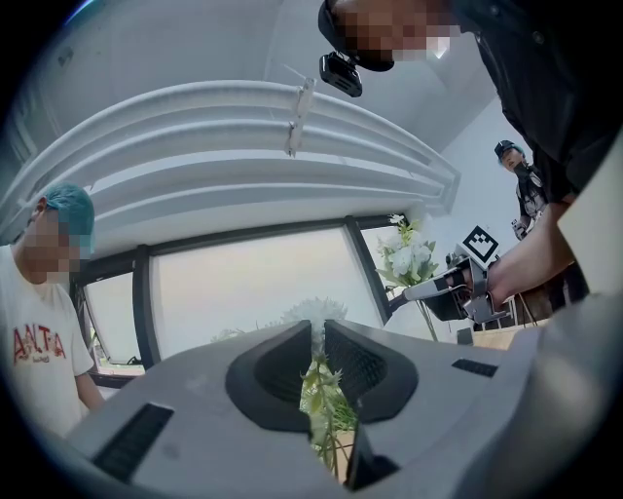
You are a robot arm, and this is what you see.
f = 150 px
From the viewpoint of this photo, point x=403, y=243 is 24 centimeters away.
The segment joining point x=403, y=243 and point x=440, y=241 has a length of 177 centimeters.
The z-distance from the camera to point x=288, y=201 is 88 centimeters.
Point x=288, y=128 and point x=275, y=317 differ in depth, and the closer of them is point x=288, y=128.
